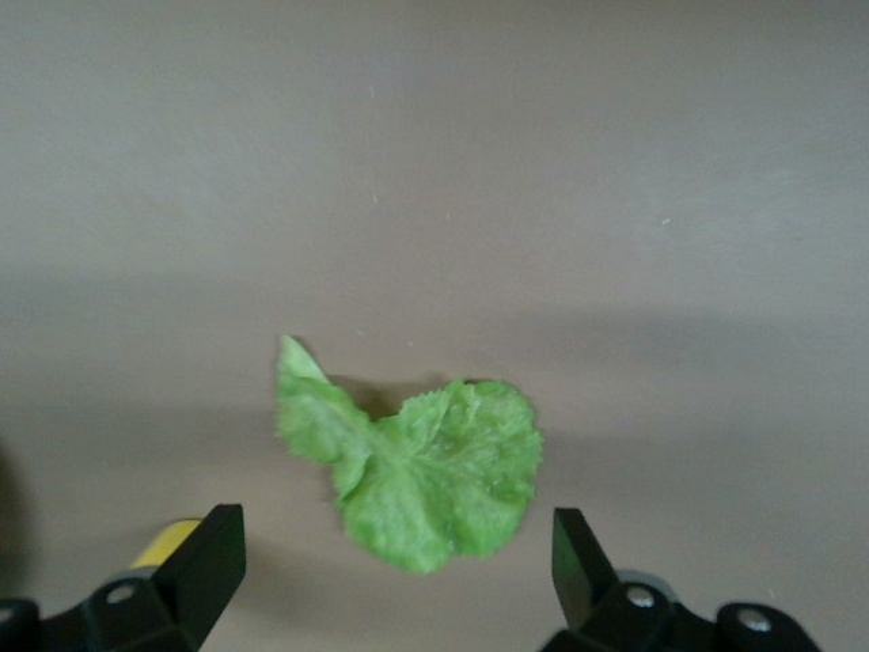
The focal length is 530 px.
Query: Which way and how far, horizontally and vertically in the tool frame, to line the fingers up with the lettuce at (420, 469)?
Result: Right: 0.2 cm, down: 3.5 cm
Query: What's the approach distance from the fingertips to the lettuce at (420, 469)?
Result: Approx. 13.0 cm
